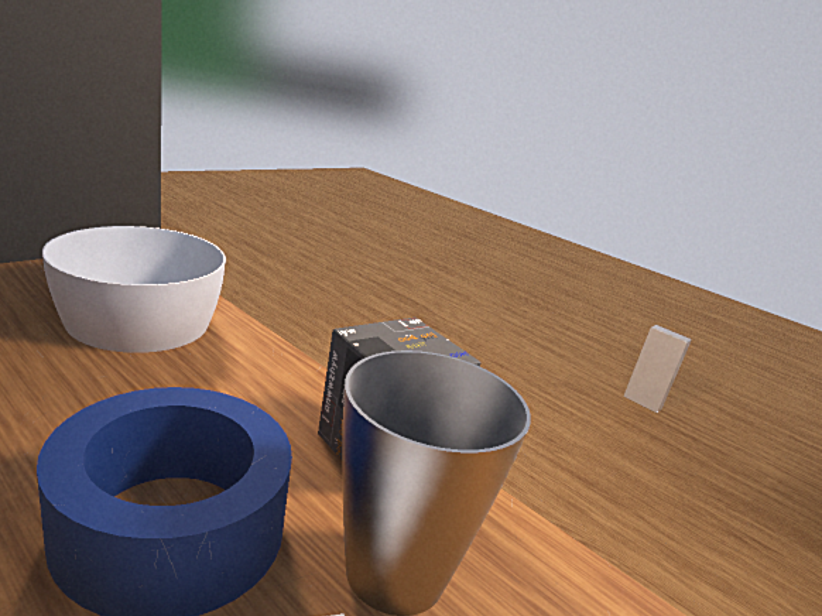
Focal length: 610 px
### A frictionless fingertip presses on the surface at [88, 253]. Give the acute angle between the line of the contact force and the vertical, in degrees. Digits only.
82

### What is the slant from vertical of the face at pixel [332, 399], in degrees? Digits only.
0

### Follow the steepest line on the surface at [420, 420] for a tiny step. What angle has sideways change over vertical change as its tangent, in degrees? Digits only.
8

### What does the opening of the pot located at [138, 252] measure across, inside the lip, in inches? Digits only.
5.1

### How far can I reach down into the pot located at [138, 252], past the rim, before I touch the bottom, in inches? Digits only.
2.2

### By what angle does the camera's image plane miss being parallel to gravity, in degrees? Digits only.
22

